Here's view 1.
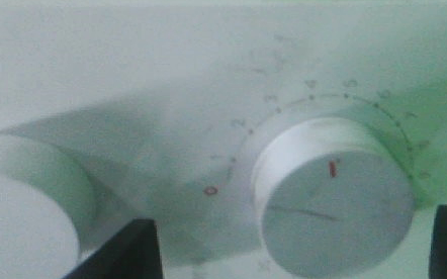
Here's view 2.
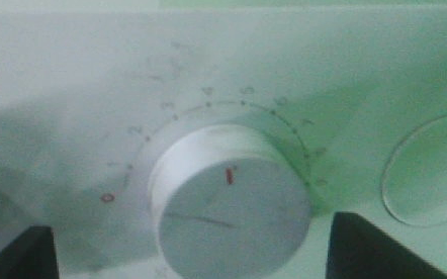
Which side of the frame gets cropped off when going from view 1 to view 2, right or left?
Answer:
Left.
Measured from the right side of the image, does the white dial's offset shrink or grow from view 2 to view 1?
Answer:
Shrink.
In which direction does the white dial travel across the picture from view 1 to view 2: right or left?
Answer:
Left.
